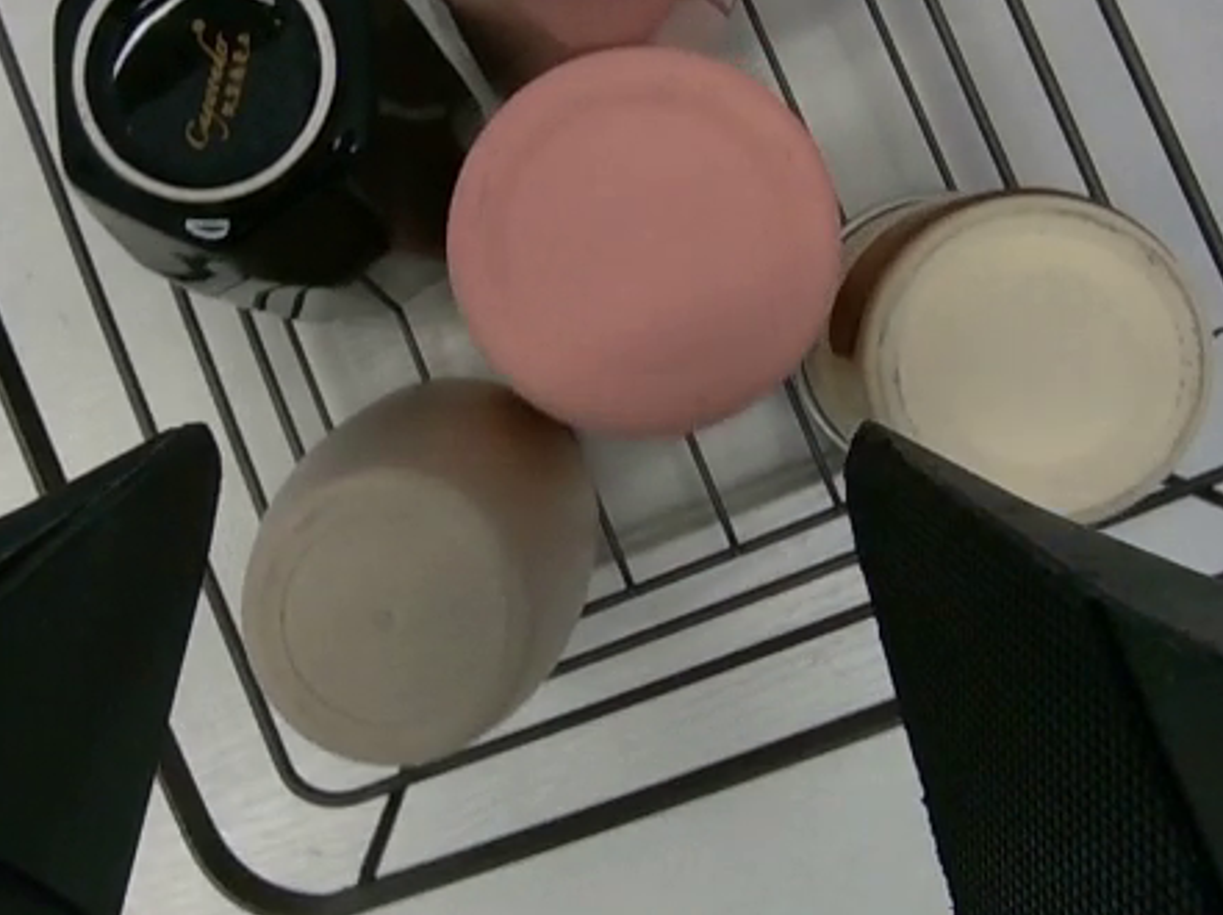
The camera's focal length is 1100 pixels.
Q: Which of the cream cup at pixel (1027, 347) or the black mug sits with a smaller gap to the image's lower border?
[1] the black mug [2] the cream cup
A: 2
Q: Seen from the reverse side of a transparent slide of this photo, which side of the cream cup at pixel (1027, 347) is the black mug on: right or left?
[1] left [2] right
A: 2
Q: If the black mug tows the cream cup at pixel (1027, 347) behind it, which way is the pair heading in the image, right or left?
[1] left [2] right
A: 1
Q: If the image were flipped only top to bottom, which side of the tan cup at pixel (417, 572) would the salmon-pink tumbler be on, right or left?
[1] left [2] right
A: 2
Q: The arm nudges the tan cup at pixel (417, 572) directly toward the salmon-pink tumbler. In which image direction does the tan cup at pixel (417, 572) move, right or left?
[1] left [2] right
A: 2
